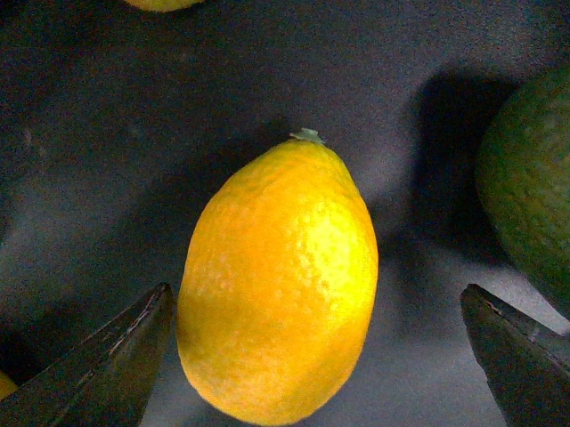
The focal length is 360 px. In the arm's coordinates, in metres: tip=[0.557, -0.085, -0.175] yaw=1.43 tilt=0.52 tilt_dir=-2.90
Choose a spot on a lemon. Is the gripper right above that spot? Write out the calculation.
Lemon: at (278, 284)
Where the gripper would land: (313, 297)
Gap right in the image ≈ -0.005 m
Gap up in the image ≈ 0.008 m
Image right, in the arm's axes = (cos(yaw), sin(yaw)) = (cos(1.43), sin(1.43)) = (0.140, 0.990)
Image up, in the arm's axes = (-sin(yaw), cos(yaw)) = (-0.990, 0.140)
Move = gap right × image right + gap up × image up = -0.005 × (0.140, 0.990) + 0.008 × (-0.990, 0.140) = (-0.009, -0.004) m
Target = tip + move = (0.557, -0.085) + (-0.009, -0.004) = (0.548, -0.089) m
Distance to move = √((-0.009)² + (-0.004)²) = 0.010 m
Lined up (within 0.02 m)? 0.010 < 0.02, so yes
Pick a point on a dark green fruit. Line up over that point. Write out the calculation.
Dark green fruit: at (529, 196)
Where the gripper would land: (313, 297)
Gap right in the image ≈ 0.051 m
Gap up in the image ≈ 0.030 m
Image right, in the arm's axes = (cos(yaw), sin(yaw)) = (cos(1.43), sin(1.43)) = (0.140, 0.990)
Image up, in the arm's axes = (-sin(yaw), cos(yaw)) = (-0.990, 0.140)
Move = gap right × image right + gap up × image up = 0.051 × (0.140, 0.990) + 0.030 × (-0.990, 0.140) = (-0.023, 0.055) m
Target = tip + move = (0.557, -0.085) + (-0.023, 0.055) = (0.534, -0.030) m
Distance to move = √((-0.023)² + 0.055²) = 0.060 m
Lined up before moving (within 0.02 m)? 0.060 ≥ 0.02, so no
